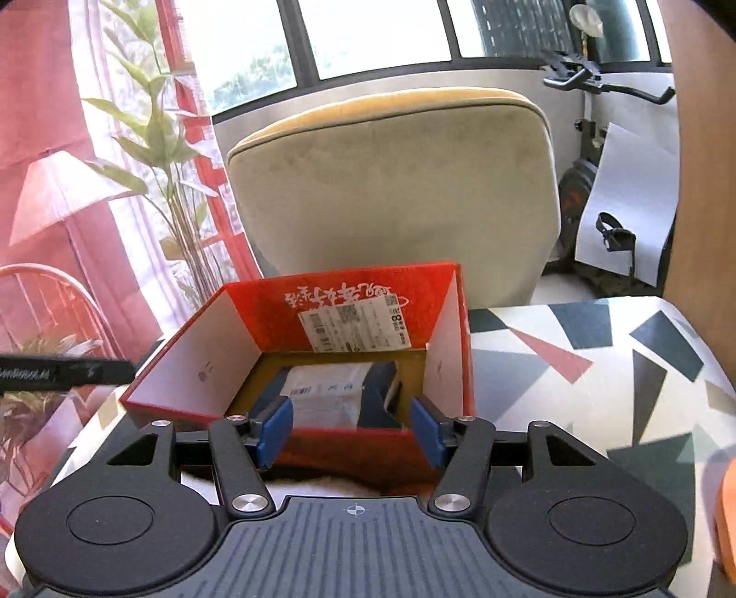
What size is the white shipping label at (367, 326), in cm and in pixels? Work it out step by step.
Actual size: about 12.9 cm
Endpoints: (308, 338), (404, 319)
Apparent size = sqrt((404 - 308)^2 + (338 - 319)^2) = 98 px
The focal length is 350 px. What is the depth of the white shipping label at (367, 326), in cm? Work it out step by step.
Distance from the camera = focal length * actual size / apparent size = 350 * 12.9 / 98 = 46.1 cm
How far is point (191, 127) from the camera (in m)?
0.687
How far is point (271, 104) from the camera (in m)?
1.371
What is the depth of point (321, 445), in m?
0.209
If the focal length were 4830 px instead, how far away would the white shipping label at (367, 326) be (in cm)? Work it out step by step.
Distance from the camera = focal length * actual size / apparent size = 4830 * 12.9 / 98 = 635.8 cm
